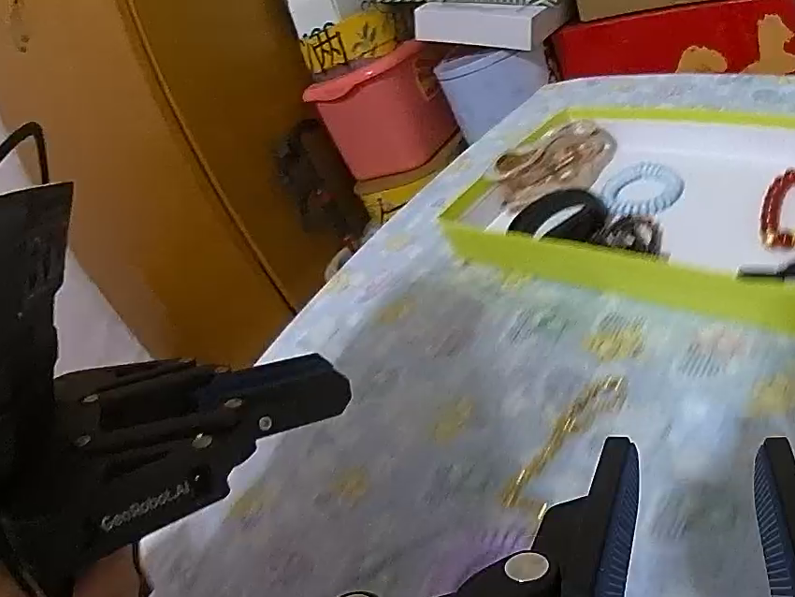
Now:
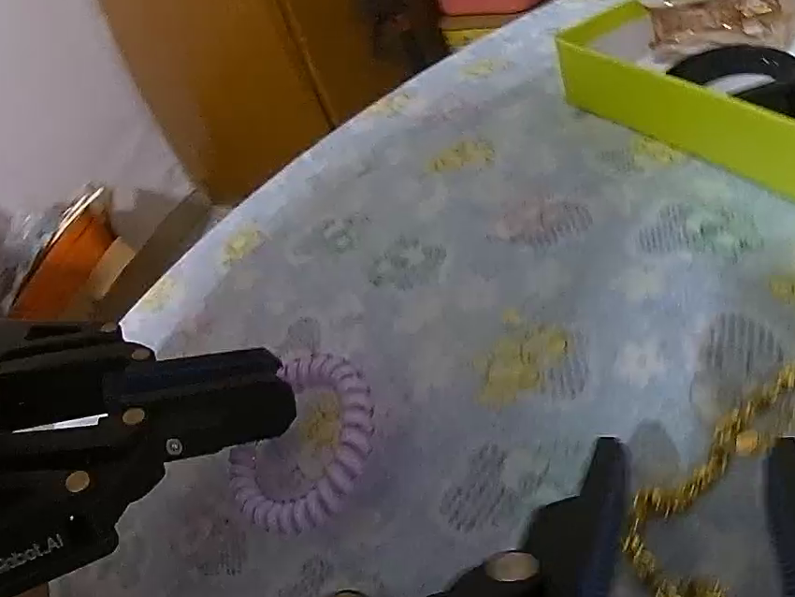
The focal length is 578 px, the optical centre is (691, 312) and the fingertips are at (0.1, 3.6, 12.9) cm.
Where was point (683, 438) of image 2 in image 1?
[538, 436]
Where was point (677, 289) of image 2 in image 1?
[530, 359]
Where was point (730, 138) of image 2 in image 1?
[552, 262]
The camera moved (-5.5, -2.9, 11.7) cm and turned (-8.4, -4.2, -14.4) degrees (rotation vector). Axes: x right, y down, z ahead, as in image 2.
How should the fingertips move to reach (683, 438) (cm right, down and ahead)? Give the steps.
Same point in image 1: (538, 436)
Lens distortion: small
Corrected for the turn = (538, 436) rotated by (8.4, 4.2, 14.4) degrees = (570, 314)
Parallax in y = 314 - 438 = -124 px
Pixels from centre = 314 - 312 = 2 px
Depth = (focal length · move down - pixels from centre · move ahead) / parallax = (578 · (-2.9) - 2 · 11.7) / (-124) = (-1676.2 - 23.4) / (-124) = -1699.6 / (-124) = 13.7 cm
Right of the camera = (x - centre x) · depth / focal length = (683 - 691) · 13.7 / 578 = -0.2 cm
Down from the camera = (y - centre y) · depth / focal length = (438 - 312) · 13.7 / 578 = 3.0 cm
From the fingertips = (right, down, depth) - fingertips = (-0.2, 3.0, 13.7) - (0.1, 3.6, 12.9) = (-0.3, -0.6, 0.8) cm
Between the fingers? maybe
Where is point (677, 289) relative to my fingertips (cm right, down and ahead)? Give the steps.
Same point in image 1: (530, 359)
Lens distortion: too large to triangulate
Depth ≈ 17.1 cm
Right of the camera = (x - centre x) · depth / focal length = (677 - 691) · 17.1 / 578 = -0.4 cm
Down from the camera = (y - centre y) · depth / focal length = (289 - 312) · 17.1 / 578 = -0.7 cm
From the fingertips = (right, down, depth) - fingertips = (-0.4, -0.7, 17.1) - (0.1, 3.6, 12.9) = (-0.5, -4.3, 4.2) cm
Between the fingers? no
